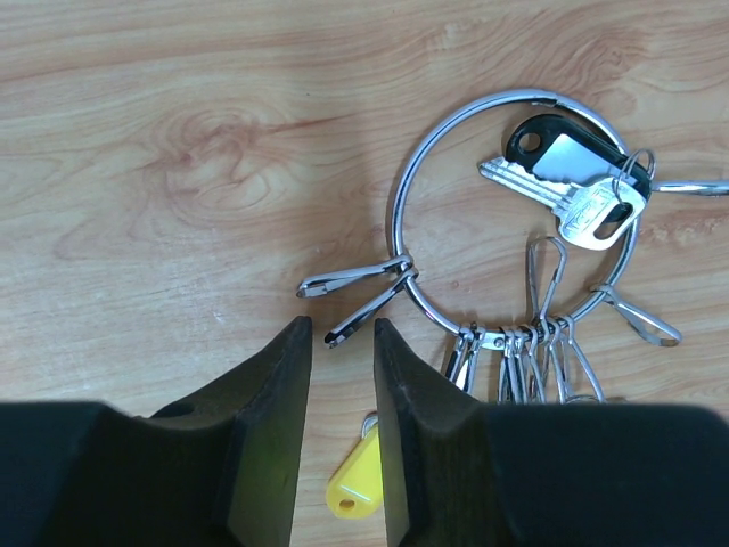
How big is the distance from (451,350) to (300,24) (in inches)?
4.59

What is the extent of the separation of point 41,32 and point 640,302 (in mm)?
210

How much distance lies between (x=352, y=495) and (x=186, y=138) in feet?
0.468

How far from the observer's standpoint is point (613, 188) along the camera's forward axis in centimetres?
13.7

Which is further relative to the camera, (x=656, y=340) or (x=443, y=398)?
(x=656, y=340)

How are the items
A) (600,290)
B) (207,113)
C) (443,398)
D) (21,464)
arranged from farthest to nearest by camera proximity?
(600,290) → (207,113) → (443,398) → (21,464)

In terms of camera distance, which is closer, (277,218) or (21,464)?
(21,464)

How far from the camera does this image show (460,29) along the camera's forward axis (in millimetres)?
130

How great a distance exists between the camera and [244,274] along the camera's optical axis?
0.480 ft

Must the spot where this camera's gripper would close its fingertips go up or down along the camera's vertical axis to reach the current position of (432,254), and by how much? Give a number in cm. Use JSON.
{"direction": "up", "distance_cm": 2.5}

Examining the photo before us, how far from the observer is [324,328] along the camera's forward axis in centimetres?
15.4

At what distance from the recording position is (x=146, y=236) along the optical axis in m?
0.140

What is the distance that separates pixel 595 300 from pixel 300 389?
10.6 centimetres

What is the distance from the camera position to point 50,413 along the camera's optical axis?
3.3 centimetres

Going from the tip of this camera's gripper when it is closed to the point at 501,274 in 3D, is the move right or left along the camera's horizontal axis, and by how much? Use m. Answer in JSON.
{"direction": "right", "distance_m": 0.055}

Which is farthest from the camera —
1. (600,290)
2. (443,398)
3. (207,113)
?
(600,290)

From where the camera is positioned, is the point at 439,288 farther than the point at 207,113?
Yes

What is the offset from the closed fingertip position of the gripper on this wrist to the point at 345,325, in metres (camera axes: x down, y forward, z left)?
(-0.001, 0.002, -0.001)

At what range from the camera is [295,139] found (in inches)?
5.34

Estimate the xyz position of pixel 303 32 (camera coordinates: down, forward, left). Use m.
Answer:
(-0.069, 0.127, 0.017)

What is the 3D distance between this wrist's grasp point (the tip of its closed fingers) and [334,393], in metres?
0.029

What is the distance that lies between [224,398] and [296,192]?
3.02 inches

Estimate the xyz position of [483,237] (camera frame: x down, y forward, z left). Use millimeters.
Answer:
(-11, 149, -41)

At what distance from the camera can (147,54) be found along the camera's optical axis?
0.126 meters

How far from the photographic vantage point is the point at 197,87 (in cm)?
12.9

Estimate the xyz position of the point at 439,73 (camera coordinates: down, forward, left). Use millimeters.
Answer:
(-60, 133, -24)

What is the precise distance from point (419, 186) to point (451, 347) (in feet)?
0.194
